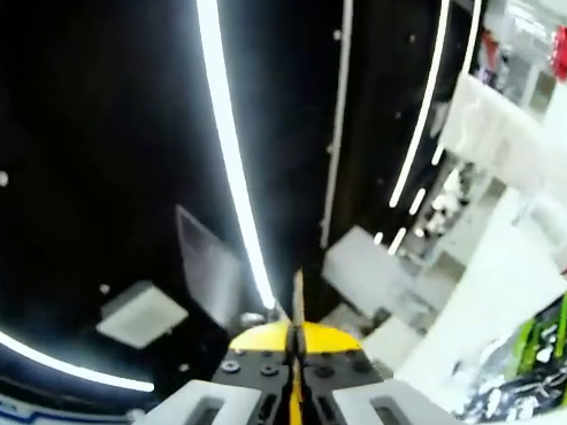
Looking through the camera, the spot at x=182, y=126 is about 1.90 m away.
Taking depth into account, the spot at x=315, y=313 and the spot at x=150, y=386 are 4.19 m apart.
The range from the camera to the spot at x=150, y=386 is 3.28 m.
